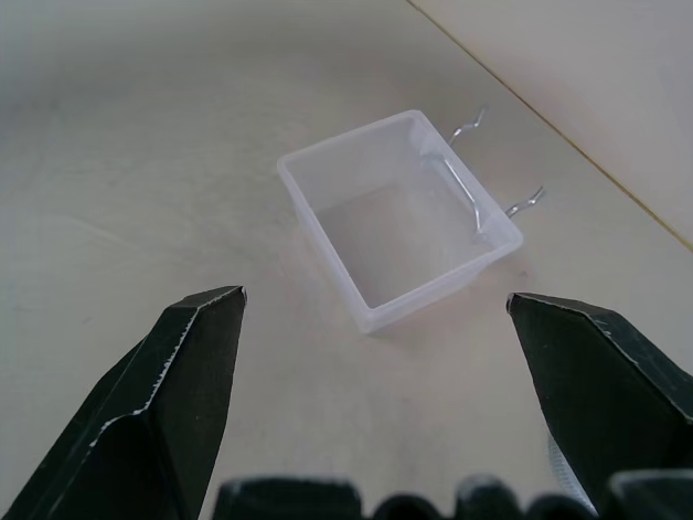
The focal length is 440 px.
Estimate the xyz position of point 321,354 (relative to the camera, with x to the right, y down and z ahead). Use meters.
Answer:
(-0.012, 0.046, 0.210)

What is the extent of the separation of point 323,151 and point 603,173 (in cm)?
19.9

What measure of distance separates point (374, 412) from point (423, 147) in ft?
0.496

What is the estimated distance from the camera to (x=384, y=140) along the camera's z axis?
25.0 cm

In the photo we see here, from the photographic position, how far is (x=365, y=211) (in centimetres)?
25.7

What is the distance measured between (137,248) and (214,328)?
6.89 inches

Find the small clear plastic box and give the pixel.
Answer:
(403,216)

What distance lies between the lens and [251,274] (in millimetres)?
231

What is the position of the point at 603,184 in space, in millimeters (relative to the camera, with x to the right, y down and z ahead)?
(172, -50, 292)

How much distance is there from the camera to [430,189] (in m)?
0.265

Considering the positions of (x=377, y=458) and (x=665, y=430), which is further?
(x=377, y=458)

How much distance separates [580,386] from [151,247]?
0.709 ft

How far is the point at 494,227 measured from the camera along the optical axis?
23.0 centimetres

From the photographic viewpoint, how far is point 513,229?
0.710 ft

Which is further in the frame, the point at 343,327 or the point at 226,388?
the point at 343,327

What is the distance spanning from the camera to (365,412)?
19.7 cm

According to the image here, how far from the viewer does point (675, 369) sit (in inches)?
2.68

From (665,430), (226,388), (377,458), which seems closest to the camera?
(665,430)
